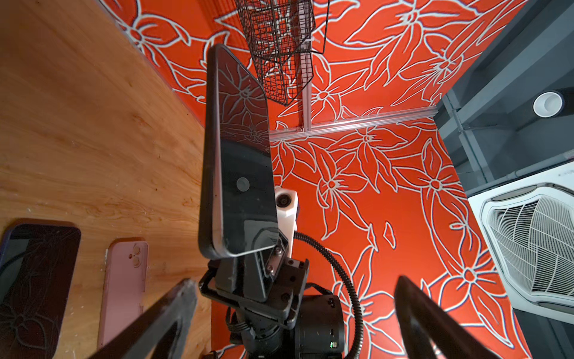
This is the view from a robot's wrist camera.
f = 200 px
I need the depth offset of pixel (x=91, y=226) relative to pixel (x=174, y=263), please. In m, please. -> Roughly -0.18 m.
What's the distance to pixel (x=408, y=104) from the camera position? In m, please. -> 0.81 m from the camera.
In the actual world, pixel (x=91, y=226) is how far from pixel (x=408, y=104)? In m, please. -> 0.99 m
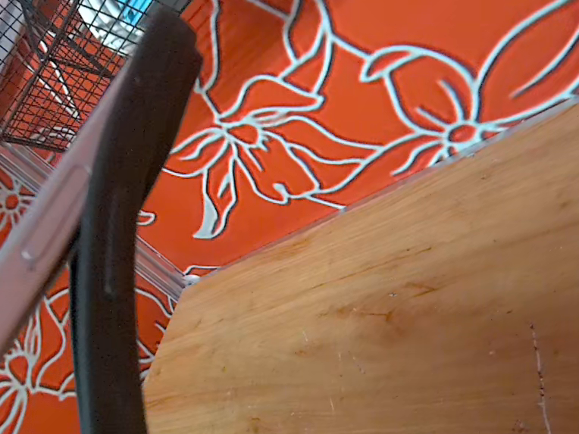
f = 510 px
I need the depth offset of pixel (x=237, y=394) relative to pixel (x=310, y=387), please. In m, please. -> Roughly 0.07 m.
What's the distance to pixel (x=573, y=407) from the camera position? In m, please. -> 0.29 m from the camera.
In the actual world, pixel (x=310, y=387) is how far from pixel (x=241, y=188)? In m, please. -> 0.29 m
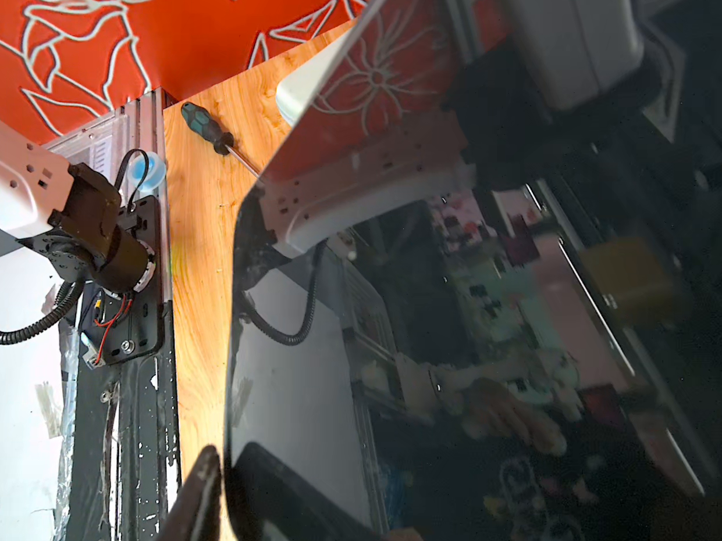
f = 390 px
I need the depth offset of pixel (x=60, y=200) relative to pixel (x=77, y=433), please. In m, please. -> Roughly -0.09 m.
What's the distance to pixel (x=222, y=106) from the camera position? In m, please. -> 0.52 m from the camera.
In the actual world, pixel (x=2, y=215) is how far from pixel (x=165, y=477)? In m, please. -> 0.25 m
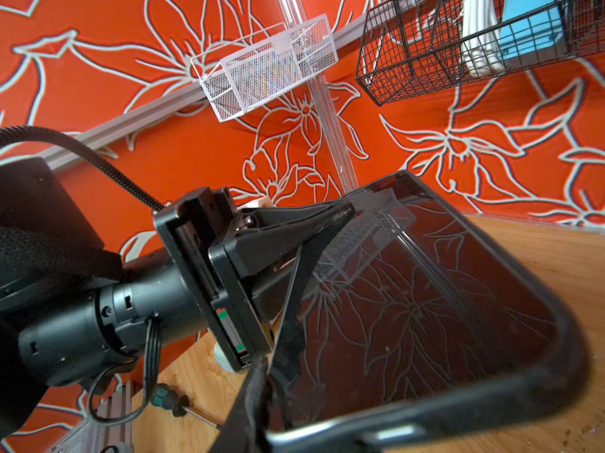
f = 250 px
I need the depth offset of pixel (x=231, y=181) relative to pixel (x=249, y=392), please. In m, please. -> Roughly 0.54 m.
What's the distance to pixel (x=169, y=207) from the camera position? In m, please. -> 0.14 m from the camera.
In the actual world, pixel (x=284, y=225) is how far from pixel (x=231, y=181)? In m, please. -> 0.50 m
